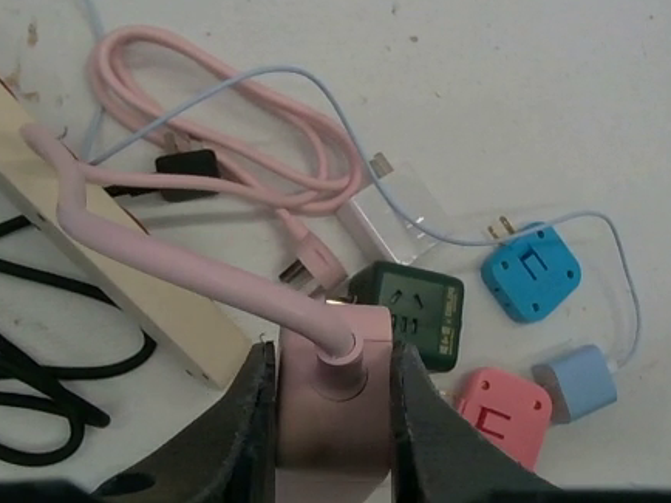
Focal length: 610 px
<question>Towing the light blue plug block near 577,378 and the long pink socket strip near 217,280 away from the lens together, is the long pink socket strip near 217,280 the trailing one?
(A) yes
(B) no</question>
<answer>(A) yes</answer>
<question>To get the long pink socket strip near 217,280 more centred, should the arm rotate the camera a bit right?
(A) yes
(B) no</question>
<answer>(B) no</answer>
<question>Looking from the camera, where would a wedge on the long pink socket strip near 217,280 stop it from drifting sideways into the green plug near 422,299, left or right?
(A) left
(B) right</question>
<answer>(B) right</answer>
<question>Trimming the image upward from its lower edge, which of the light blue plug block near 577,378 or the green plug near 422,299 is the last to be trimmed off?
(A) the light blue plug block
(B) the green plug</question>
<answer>(B) the green plug</answer>
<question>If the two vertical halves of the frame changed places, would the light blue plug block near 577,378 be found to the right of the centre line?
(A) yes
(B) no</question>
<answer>(B) no</answer>
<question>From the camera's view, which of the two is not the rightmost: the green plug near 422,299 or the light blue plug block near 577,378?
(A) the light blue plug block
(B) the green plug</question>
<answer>(B) the green plug</answer>
